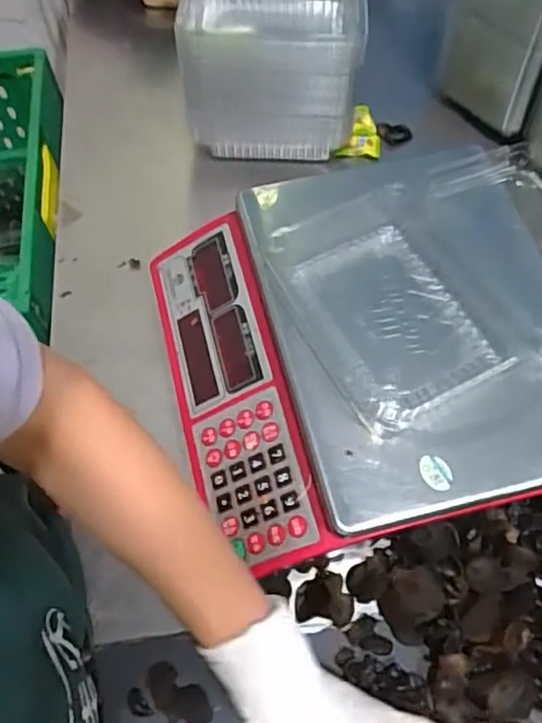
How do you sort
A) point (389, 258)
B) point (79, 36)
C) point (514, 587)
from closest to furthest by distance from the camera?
point (514, 587) < point (389, 258) < point (79, 36)

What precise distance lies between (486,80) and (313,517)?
1.905 feet

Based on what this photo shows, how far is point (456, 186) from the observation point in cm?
51.7

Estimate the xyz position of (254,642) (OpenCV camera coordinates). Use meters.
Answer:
(-0.009, 0.163, 0.365)

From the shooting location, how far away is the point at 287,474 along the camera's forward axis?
1.479ft

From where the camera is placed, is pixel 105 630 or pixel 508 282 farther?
pixel 508 282

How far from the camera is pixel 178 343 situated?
53.8 cm

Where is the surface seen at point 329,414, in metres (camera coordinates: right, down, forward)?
(0.040, 0.037, 0.431)

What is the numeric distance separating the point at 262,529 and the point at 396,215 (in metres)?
0.265

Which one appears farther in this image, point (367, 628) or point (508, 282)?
point (508, 282)

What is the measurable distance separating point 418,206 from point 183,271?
0.208m

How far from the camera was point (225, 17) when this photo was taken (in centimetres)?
66.2

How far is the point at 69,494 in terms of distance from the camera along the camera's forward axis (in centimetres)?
37.5

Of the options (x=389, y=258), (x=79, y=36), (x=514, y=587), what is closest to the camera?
(x=514, y=587)

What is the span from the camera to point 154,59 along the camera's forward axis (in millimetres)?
769

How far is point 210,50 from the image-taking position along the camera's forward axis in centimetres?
57.0

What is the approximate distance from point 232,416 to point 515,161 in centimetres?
31.7

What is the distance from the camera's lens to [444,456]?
16.55 inches

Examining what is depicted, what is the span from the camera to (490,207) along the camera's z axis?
1.650ft

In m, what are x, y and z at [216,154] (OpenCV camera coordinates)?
(-0.059, -0.225, 0.695)

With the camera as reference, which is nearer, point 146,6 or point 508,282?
point 508,282

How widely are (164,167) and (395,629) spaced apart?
53.3 cm

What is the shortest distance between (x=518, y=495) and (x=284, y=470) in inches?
6.28
